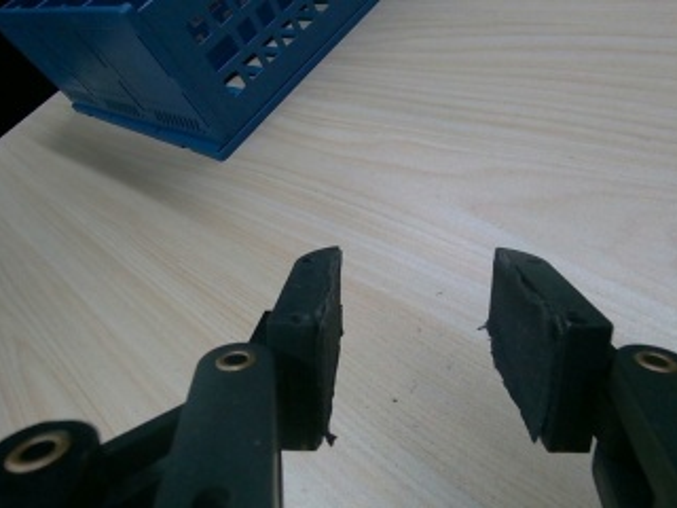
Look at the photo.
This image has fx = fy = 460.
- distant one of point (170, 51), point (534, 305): Point (170, 51).
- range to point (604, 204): 16.8 centimeters.
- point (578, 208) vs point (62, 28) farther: Point (62, 28).
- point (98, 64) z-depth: 31.0 centimeters.
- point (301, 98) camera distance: 30.1 centimeters.
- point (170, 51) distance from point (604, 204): 22.7 centimeters.
